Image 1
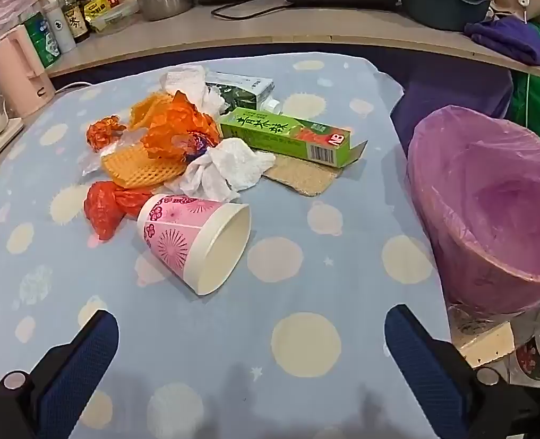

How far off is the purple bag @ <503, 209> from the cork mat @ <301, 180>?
The distance is about 13.1 inches.
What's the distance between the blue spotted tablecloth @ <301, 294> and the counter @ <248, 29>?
~23.0 inches
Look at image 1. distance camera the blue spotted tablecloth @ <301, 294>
Its depth is about 10.4 inches.
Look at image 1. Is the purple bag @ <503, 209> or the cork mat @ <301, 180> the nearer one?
The closer one is the cork mat.
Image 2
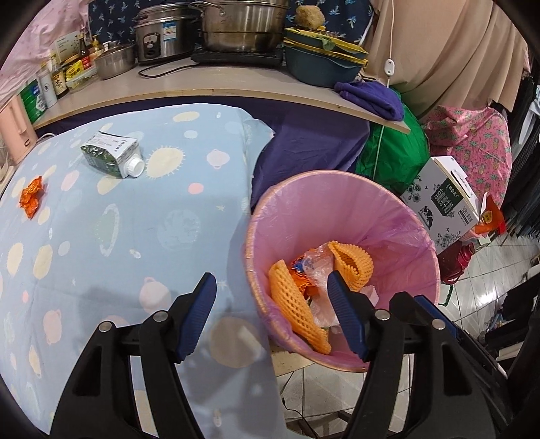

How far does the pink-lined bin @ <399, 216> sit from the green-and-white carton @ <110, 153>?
Around 16.4 inches.
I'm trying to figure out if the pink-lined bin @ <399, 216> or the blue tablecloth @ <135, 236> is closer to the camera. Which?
Looks like the blue tablecloth.
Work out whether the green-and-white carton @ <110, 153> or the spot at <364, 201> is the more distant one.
The spot at <364, 201> is farther.
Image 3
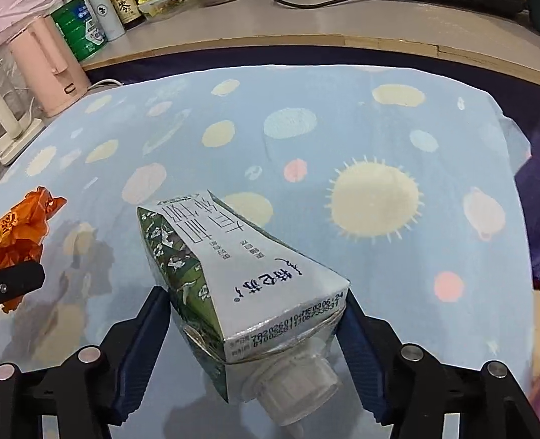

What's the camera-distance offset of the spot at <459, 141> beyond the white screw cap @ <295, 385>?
Looks like 5.3 inches.
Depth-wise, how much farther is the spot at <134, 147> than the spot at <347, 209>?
About 4.3 inches further away.
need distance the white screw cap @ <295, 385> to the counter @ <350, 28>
roughly 15.8 inches
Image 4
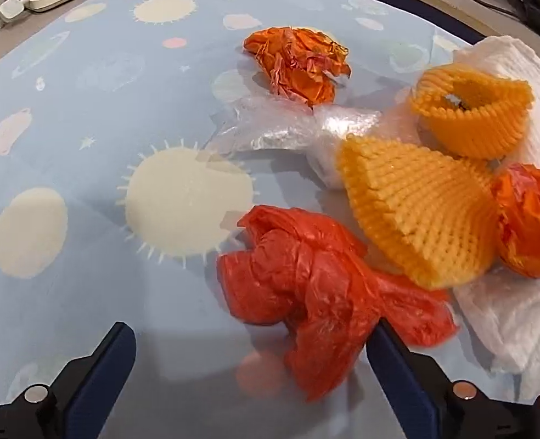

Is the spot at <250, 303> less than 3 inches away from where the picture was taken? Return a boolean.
False
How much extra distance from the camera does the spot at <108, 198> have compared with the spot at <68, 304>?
I'd say 1.2 inches.
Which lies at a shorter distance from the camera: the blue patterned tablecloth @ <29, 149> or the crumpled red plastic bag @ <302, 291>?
The crumpled red plastic bag is in front.
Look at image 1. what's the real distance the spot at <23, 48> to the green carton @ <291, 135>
29.2 inches
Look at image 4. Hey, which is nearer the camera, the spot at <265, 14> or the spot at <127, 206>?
The spot at <127, 206> sits closer.
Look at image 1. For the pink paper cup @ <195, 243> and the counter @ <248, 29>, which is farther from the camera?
The counter is more distant.
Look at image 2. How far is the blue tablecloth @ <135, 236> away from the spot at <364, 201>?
Approximately 12.2 inches.
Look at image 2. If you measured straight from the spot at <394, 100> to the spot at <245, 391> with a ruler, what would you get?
Approximately 26.6 inches.
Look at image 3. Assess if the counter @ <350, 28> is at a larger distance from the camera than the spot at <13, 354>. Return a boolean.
True
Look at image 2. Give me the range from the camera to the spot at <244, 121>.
The camera is 15.8 inches from the spot at <244, 121>.
